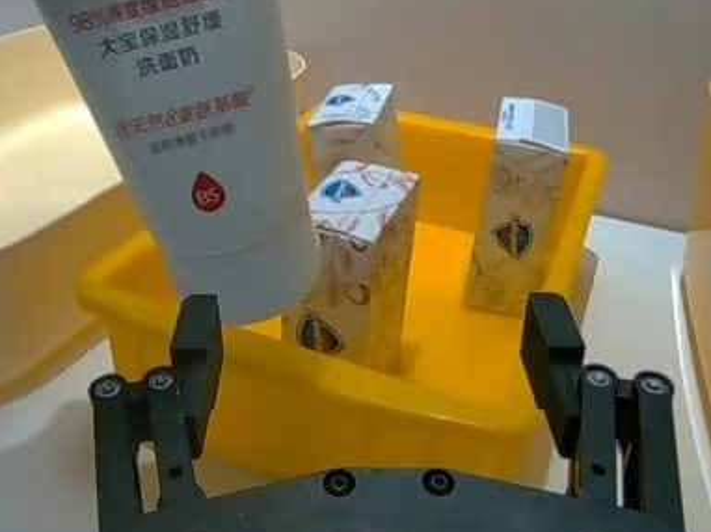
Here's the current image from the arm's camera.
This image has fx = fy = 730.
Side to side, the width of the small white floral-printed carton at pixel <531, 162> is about 3 cm.
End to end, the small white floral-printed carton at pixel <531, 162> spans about 11 cm.
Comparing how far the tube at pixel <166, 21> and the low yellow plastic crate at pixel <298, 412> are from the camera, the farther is the low yellow plastic crate.
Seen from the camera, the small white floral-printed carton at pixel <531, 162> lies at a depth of 34 cm.
